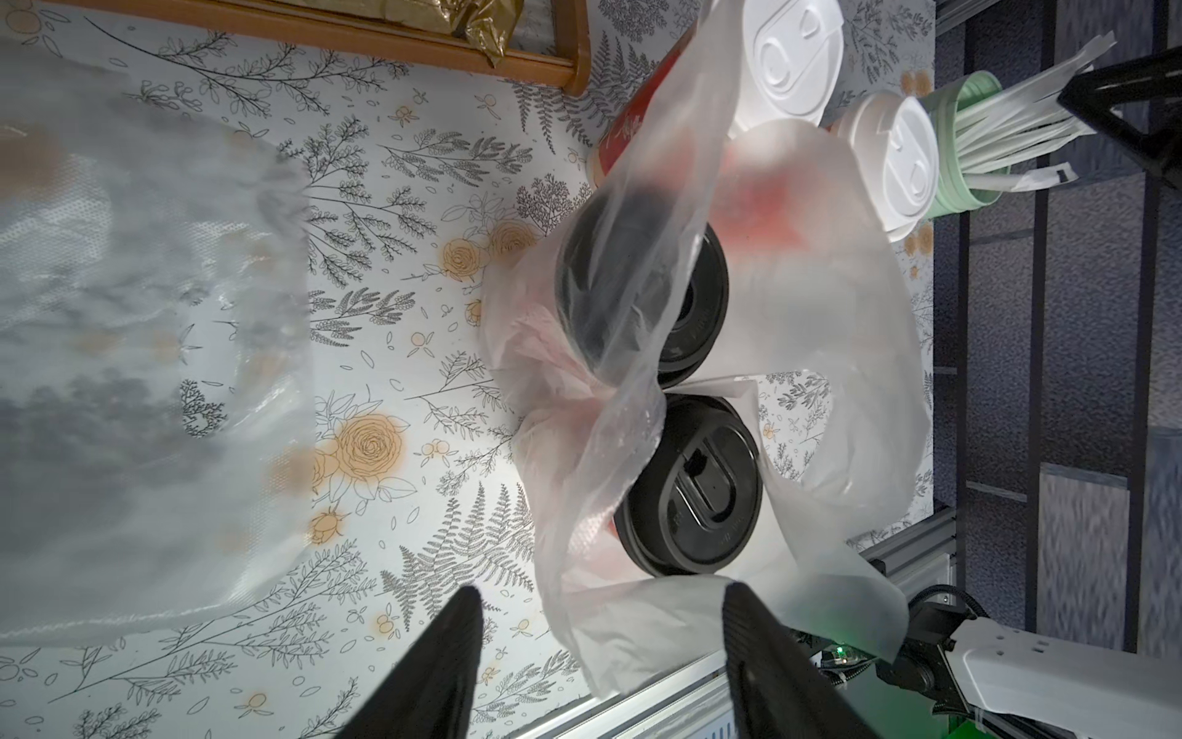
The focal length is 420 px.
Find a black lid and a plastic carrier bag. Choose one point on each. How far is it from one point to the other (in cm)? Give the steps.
Black lid: at (695, 329), depth ≈ 18.8 cm
Plastic carrier bag: at (154, 521), depth ≈ 24.1 cm
Offset in the image plane ≈ 31.9 cm
Depth offset = 24.1 − 18.8 = 5.3 cm
Total distance = √(offset in the image plane² + depth offset²) = √(31.9² + 5.3²) = 32.3 cm
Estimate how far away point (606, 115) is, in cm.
36.2
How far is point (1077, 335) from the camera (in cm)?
54.2
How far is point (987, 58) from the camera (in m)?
0.603
